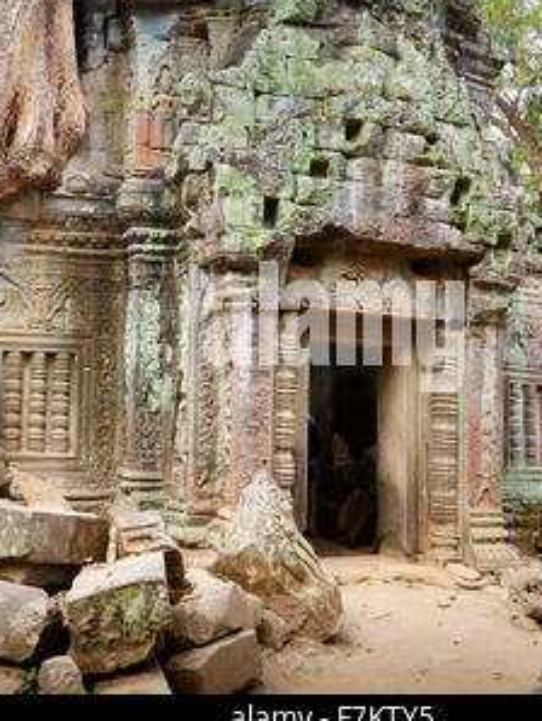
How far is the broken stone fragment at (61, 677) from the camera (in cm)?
363.7
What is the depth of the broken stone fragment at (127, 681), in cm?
381.4
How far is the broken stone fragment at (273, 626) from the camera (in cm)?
530.1
